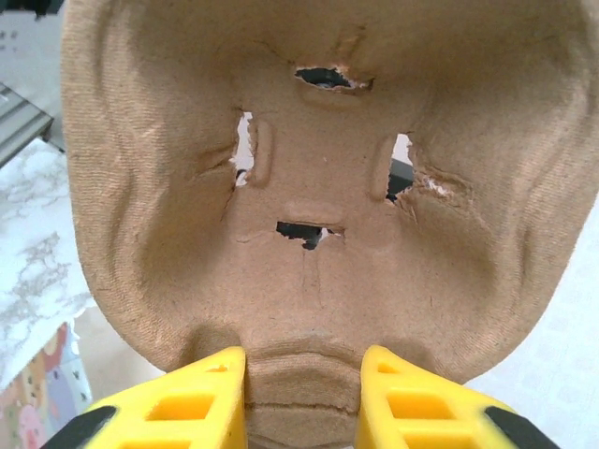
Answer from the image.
| camera proximity the point at 80,208 vs the held pulp carrier @ 318,187 | point at 80,208 |
| the point at 461,35 distance from viewpoint (cm) | 8.0 |
| estimated depth of the point at 188,97 (cm) | 8.0 |
| farther from lens, the point at 199,256 or the point at 372,407 | point at 199,256 |
| distance camera to the point at 391,369 (cm) | 7.9 |
| the point at 493,311 distance from viewpoint (cm) | 8.8 |
| the point at 199,256 to the held pulp carrier @ 318,187 straight line (cm) | 4.0 |
